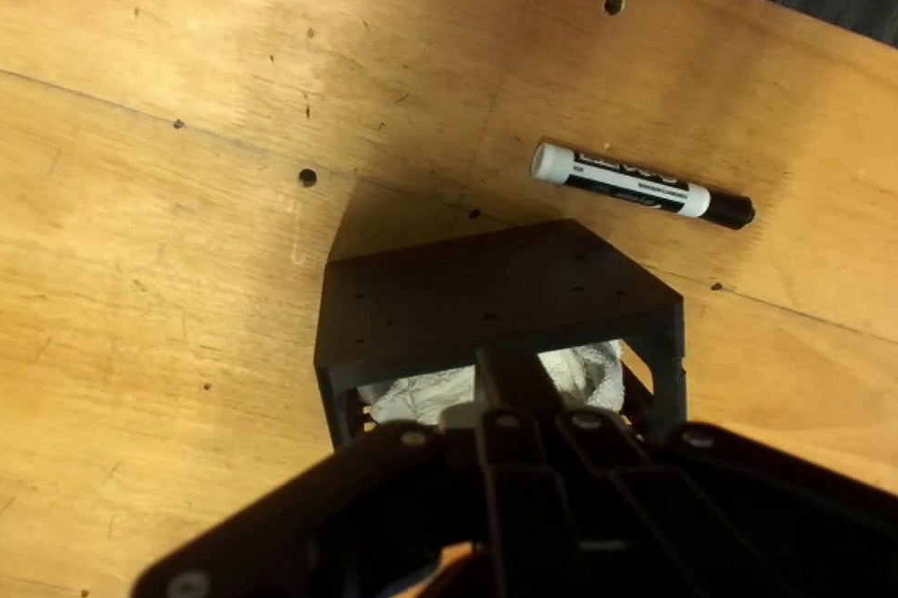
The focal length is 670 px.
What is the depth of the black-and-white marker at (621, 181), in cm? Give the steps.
Real size ≈ 12.2 cm
Edge pixels: (533, 159), (755, 215)
Size in pixels = √((755 - 533)² + (215 - 159)²) = 229 px
Distance from the camera = focal length × real size / size in pixels = 670 × 12.2 / 229 = 35.7 cm
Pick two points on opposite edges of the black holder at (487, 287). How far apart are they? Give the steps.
Real size ≈ 13.3 cm
Edge pixels: (316, 342), (683, 321)
Size in pixels = √((683 - 316)² + (342 - 321)²) = 368 px
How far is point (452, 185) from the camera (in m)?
0.354
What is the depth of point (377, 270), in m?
0.332
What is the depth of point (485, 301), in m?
0.269
